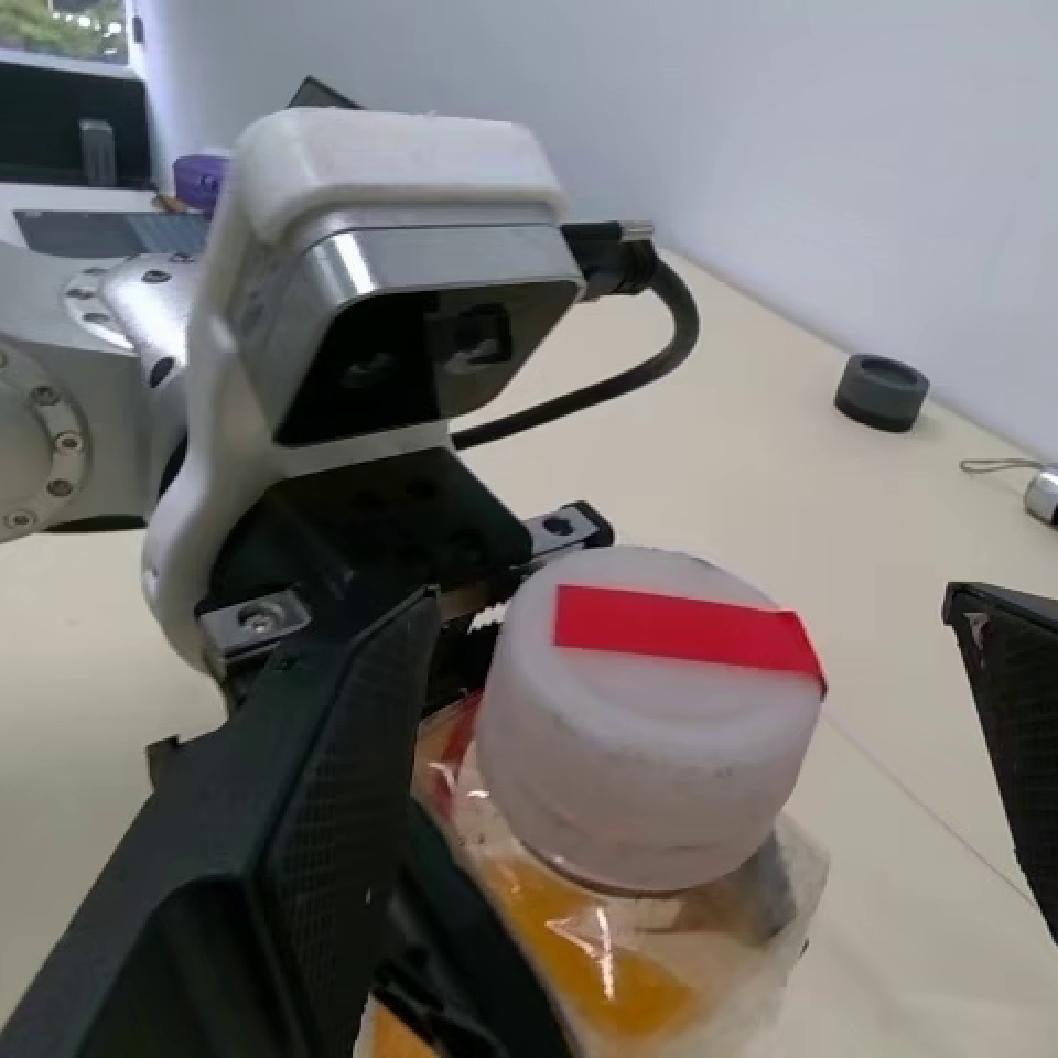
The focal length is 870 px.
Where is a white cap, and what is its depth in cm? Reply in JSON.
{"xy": [644, 770], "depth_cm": 9.6}
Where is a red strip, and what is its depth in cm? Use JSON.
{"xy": [596, 618], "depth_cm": 10.9}
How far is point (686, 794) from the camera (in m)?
0.098
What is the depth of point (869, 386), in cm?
66.4
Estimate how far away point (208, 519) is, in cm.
15.1
